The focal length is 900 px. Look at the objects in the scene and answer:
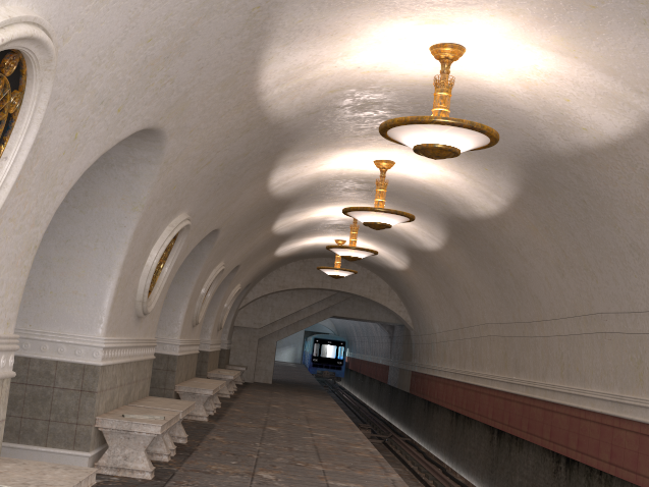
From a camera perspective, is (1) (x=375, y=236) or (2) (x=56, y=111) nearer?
(2) (x=56, y=111)

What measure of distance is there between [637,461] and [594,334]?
6.48ft

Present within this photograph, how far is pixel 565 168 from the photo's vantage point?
9.67 m

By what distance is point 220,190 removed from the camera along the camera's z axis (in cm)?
1052

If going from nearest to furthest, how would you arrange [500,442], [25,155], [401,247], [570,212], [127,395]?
[25,155], [127,395], [570,212], [500,442], [401,247]

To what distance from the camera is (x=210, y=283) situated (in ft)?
50.1

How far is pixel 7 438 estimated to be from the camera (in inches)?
312

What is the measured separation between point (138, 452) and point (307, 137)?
4216mm

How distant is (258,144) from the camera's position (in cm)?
970

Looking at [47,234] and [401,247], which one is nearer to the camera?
[47,234]

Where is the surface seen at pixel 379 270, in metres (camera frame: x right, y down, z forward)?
(1.54, 0.77, 25.61)

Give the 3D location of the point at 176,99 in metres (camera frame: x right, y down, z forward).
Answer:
(-1.06, -1.04, 6.49)

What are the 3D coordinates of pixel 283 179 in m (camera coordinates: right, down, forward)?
(-0.57, -0.88, 12.62)

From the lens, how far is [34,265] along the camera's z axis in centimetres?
806

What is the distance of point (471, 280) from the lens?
1713cm

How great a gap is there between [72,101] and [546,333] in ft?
33.0

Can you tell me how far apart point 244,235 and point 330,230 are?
5127mm

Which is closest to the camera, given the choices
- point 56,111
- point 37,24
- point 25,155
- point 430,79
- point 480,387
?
point 37,24

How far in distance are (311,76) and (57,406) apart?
3724mm

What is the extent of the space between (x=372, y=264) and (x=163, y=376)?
12.1 metres

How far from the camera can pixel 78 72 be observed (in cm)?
469

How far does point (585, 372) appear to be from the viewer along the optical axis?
11875mm

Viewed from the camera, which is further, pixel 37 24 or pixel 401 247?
pixel 401 247
